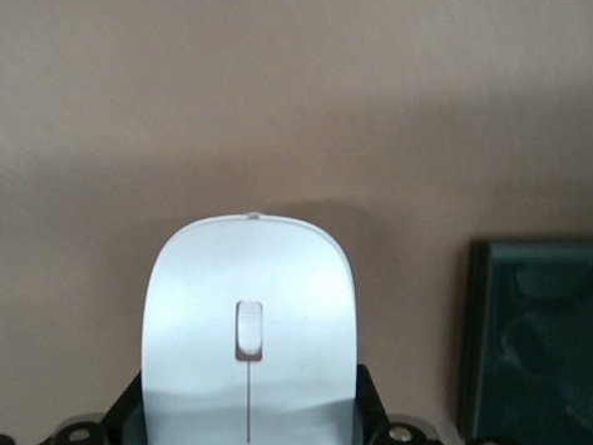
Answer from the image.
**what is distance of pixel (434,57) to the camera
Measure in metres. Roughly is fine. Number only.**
0.16

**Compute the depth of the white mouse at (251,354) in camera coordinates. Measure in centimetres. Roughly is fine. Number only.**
12

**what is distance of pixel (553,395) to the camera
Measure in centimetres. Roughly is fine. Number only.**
18

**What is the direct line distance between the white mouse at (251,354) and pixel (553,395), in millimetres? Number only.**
121

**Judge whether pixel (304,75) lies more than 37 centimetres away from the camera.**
No.

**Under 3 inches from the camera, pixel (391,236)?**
No.

